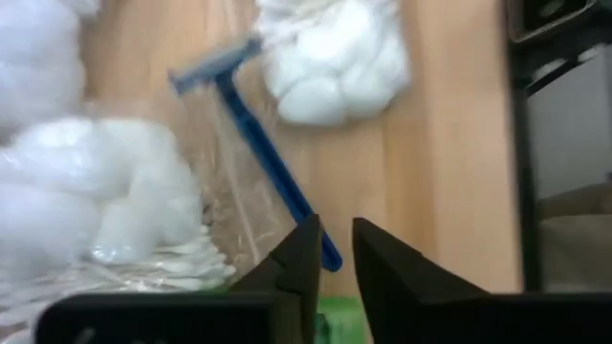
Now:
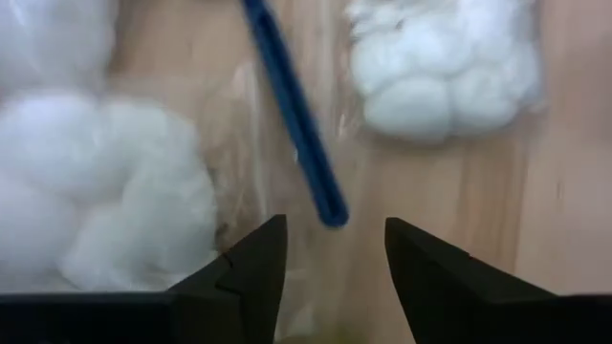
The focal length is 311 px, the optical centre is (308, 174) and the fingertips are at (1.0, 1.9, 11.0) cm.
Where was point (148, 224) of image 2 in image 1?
[153, 210]
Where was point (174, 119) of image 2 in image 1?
[156, 129]
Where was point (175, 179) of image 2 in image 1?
[166, 173]
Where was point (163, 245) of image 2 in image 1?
[168, 226]
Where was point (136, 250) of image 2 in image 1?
[147, 232]
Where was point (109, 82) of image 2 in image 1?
[91, 107]
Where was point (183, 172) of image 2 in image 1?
[171, 167]
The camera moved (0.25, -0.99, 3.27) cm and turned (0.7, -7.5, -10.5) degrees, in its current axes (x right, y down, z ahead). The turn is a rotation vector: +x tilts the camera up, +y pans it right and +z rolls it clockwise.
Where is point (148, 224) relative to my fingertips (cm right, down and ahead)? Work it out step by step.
Match in image 1: (153, 210)
Lens distortion: small
Corrected for the turn = (153, 210) rotated by (-0.7, 7.5, 10.5) degrees = (197, 188)
Parallax in x = 197 - 148 = 49 px
Pixels from centre = 197 - 308 = -111 px
Depth = (focal length · move right - pixels from centre · move ahead) / parallax = (311 · 0.25 - (-111) · 3.27) / 49 = (77.75 - (-362.97)) / 49 = 440.72 / 49 = 9.0 cm
Right of the camera = (x - centre x) · depth / focal length = (148 - 308) · 9.0 / 311 = -4.6 cm
Down from the camera = (y - centre y) · depth / focal length = (224 - 174) · 9.0 / 311 = 1.4 cm
Offset = (right, down, depth) - fingertips = (-4.6, 1.4, 9.0) - (1.0, 1.9, 11.0) = (-5.6, -0.5, -2.0) cm
Between the fingers? no
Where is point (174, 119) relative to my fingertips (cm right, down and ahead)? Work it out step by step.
Match in image 1: (156, 129)
Lens distortion: small
Corrected for the turn = (156, 129) rotated by (-0.7, 7.5, 10.5) degrees = (213, 113)
Parallax in x = 213 - 174 = 39 px
Pixels from centre = 213 - 308 = -95 px
Depth = (focal length · move right - pixels from centre · move ahead) / parallax = (311 · 0.25 - (-95) · 3.27) / 39 = (77.75 - (-310.65)) / 39 = 388.4 / 39 = 10.0 cm
Right of the camera = (x - centre x) · depth / focal length = (174 - 308) · 10.0 / 311 = -4.3 cm
Down from the camera = (y - centre y) · depth / focal length = (119 - 174) · 10.0 / 311 = -1.8 cm
Offset = (right, down, depth) - fingertips = (-4.3, -1.8, 10.0) - (1.0, 1.9, 11.0) = (-5.3, -3.7, -1.0) cm
Between the fingers? no
